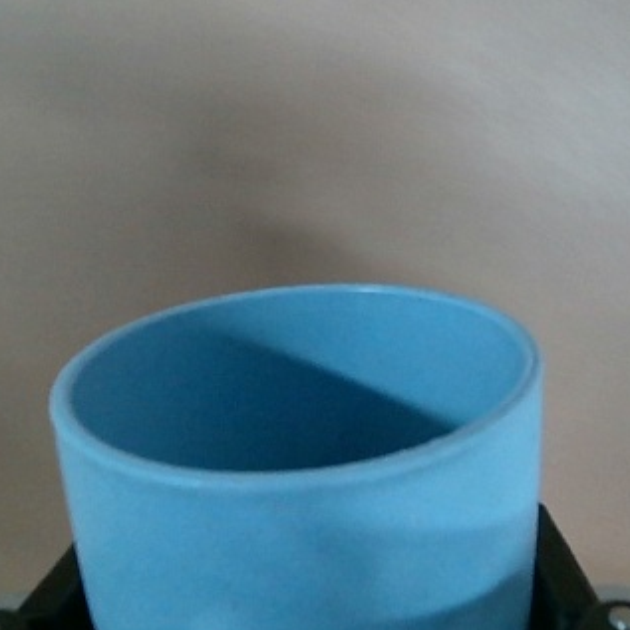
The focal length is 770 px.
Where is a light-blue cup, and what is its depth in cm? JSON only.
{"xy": [356, 565], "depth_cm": 10.0}
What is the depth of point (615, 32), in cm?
28.5
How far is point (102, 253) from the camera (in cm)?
31.2
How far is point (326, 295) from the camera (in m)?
0.159
